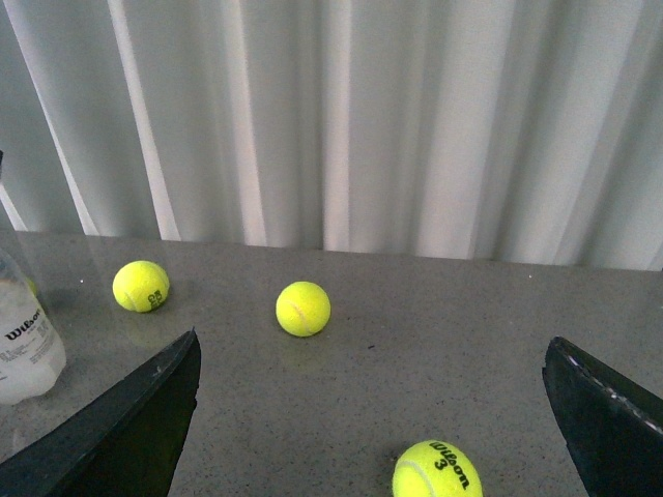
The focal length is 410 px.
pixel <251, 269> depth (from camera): 66.6 centimetres
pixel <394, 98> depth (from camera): 59.7 centimetres
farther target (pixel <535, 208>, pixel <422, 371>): Pixel <535, 208>
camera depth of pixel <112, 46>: 58.3 centimetres
